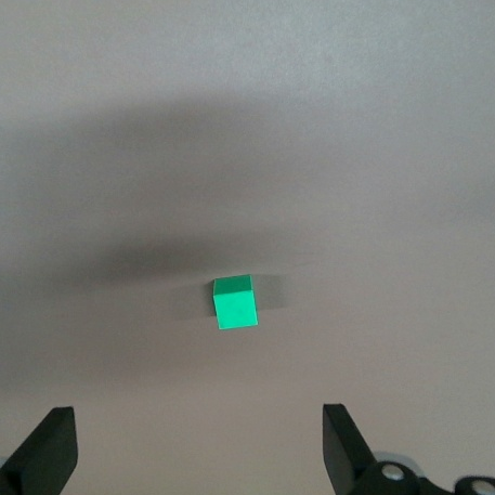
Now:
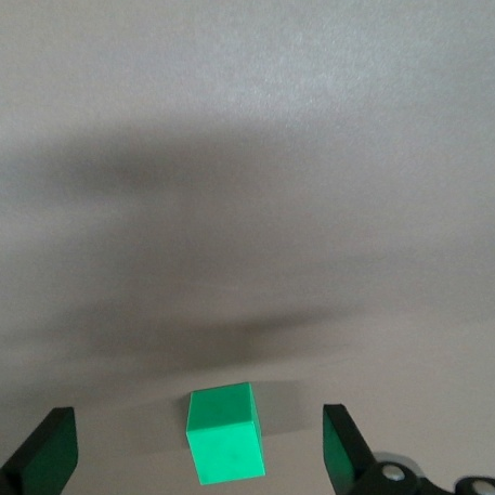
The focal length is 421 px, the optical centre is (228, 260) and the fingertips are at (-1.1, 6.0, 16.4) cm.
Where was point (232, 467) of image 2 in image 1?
[238, 319]
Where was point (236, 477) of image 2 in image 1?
[240, 325]
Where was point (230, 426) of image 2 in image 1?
[238, 292]
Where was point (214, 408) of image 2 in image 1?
[228, 285]
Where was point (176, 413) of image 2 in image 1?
[202, 292]
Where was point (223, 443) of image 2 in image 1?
[234, 303]
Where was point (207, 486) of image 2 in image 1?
[223, 330]
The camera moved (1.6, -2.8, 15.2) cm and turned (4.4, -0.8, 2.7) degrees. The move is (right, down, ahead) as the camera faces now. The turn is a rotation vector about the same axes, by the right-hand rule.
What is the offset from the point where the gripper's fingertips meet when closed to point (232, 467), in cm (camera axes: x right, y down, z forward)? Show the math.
Same point in image 1: (238, 319)
Lens distortion: small
Without the rotation = (238, 319) rotated by (-4.4, 0.8, -2.7) degrees = (248, 352)
Disparity in y = 352 - 467 = -115 px
Pixels from centre = 352 - 260 = 92 px
Depth = (focal length · move down - pixels from centre · move ahead) / disparity = (421 · (-2.8) - 92 · 15.2) / (-115) = (-1178.8 - 1398.4) / (-115) = -2577.2 / (-115) = 22.4 cm
Right of the camera = (x - centre x) · depth / focal length = (232 - 228) · 22.4 / 421 = 0.2 cm
Down from the camera = (y - centre y) · depth / focal length = (467 - 260) · 22.4 / 421 = 11.0 cm
Offset = (right, down, depth) - fingertips = (0.2, 11.0, 22.4) - (-1.1, 6.0, 16.4) = (1.3, 5.0, 6.0) cm
Is that point where the fingertips would close? no
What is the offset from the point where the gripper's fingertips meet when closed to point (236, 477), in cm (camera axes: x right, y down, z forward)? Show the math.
Same point in image 1: (240, 325)
Lens distortion: small
Without the rotation = (240, 325) rotated by (-4.4, 0.8, -2.7) degrees = (250, 358)
Disparity in y = 358 - 477 = -119 px
Pixels from centre = 358 - 260 = 98 px
Depth = (focal length · move down - pixels from centre · move ahead) / disparity = (421 · (-2.8) - 98 · 15.2) / (-119) = (-1178.8 - 1489.6) / (-119) = -2668.4 / (-119) = 22.4 cm
Right of the camera = (x - centre x) · depth / focal length = (236 - 228) · 22.4 / 421 = 0.4 cm
Down from the camera = (y - centre y) · depth / focal length = (477 - 260) · 22.4 / 421 = 11.5 cm
Offset = (right, down, depth) - fingertips = (0.4, 11.5, 22.4) - (-1.1, 6.0, 16.4) = (1.5, 5.5, 6.0) cm
Is that point where the fingertips would close? no
